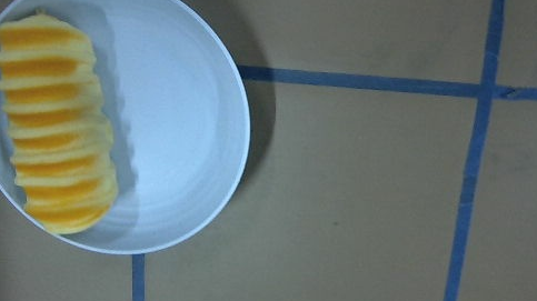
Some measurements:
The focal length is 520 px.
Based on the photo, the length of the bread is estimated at 0.15m.
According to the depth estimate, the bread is 0.35m from the camera.
